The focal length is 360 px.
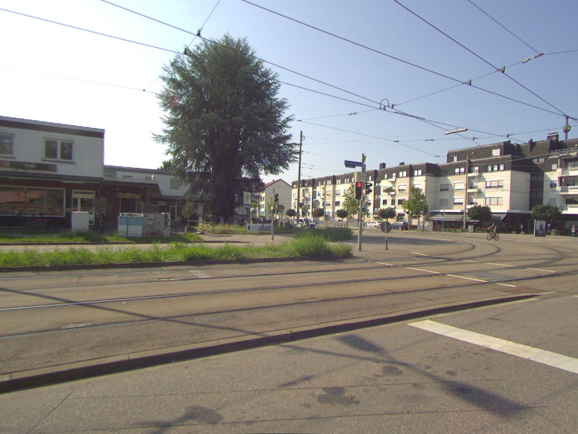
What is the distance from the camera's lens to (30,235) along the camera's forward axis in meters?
17.8

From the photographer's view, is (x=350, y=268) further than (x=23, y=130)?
No

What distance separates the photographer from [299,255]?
13004 millimetres

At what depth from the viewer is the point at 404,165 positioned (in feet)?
242

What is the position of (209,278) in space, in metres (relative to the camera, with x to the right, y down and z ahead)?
(-1.89, 1.40, 8.36)

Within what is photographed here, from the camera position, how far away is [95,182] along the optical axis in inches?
1038

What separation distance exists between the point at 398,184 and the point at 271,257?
67214mm

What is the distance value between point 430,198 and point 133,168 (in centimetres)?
5468

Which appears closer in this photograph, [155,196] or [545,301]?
[545,301]

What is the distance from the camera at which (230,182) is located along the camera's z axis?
36478 mm

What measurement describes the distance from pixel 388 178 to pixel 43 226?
66681mm

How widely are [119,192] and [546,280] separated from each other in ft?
91.5

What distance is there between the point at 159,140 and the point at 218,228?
15636 millimetres

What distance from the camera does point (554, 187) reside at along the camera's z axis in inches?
2280

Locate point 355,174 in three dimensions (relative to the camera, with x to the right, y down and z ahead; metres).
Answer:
(3.18, -1.94, 17.25)

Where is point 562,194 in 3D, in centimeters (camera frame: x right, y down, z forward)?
(4421, -351, 5864)

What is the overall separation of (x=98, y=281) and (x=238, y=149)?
25.7 meters

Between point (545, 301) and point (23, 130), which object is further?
point (23, 130)

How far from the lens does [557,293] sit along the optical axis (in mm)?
8065

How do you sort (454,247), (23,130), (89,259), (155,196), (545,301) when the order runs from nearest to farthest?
(545,301) → (89,259) → (454,247) → (23,130) → (155,196)

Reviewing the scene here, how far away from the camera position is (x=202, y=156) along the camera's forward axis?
33.8 m

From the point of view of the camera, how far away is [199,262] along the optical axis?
10801 mm

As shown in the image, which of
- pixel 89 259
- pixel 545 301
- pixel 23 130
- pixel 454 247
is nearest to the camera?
pixel 545 301
